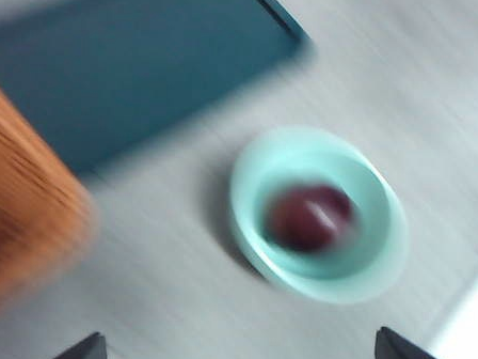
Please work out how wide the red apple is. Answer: It measures about 6.2 centimeters.
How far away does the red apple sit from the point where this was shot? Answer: About 32.5 centimeters.
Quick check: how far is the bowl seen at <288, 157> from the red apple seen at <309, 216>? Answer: About 5.8 centimeters.
